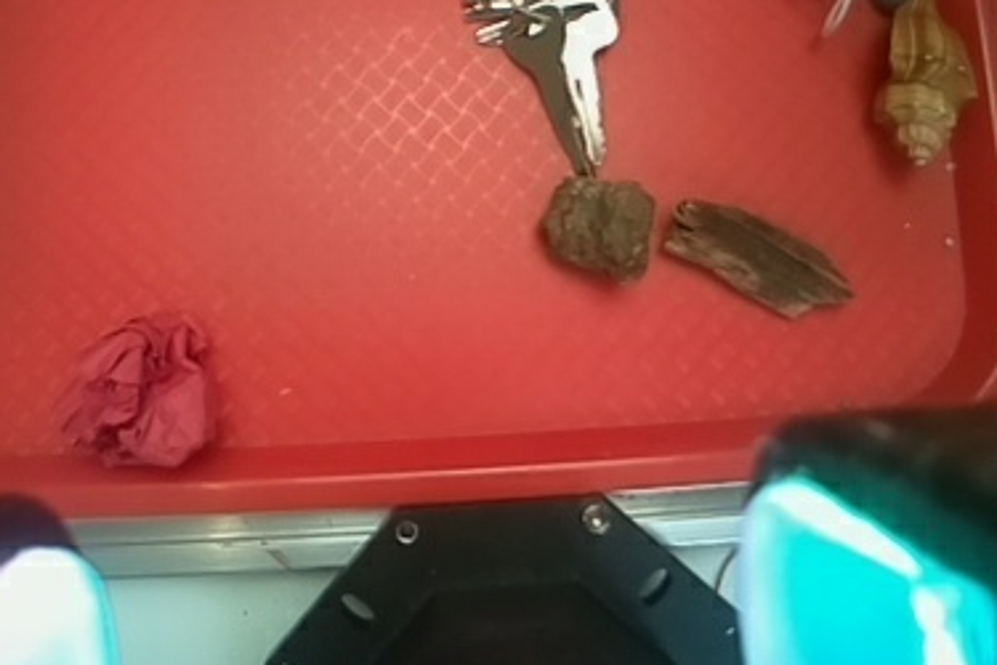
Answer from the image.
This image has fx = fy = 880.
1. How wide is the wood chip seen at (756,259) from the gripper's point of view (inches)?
1.0 inches
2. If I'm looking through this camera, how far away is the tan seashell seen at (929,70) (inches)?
11.1 inches
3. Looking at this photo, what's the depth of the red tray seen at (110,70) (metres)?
0.307 metres
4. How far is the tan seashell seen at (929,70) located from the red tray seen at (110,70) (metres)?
0.278 metres
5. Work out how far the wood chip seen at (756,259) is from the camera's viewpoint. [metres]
0.287 metres
